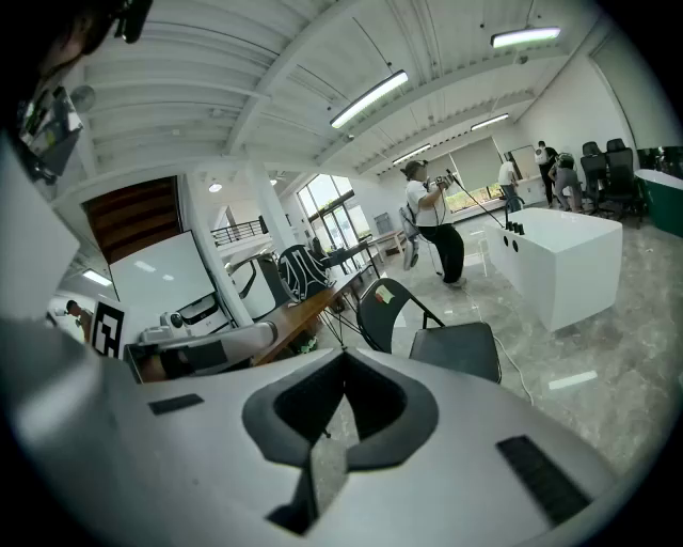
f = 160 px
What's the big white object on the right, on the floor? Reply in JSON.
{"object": "white box-shaped counter"}
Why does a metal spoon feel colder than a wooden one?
Metal conducts heat away from your hand faster than wood does.
Is the point near (433, 331) more than 2 metres from where the picture was taken?
No.
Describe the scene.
A wide fisheye view shows a bright room with a white beamed ceiling, strip lights and a shiny marbled floor. Several people are standing around, with furniture spread across the room. A gripper with dark jaws fills the foreground.
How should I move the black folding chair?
Grip its frame and lift it clear of the cable.
